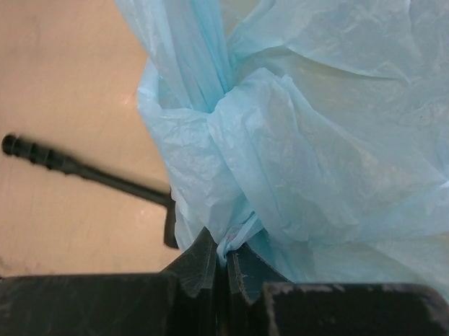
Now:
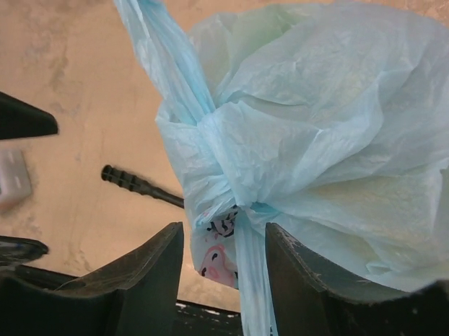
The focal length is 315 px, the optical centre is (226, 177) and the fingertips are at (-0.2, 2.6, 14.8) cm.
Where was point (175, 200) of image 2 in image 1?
[115, 182]
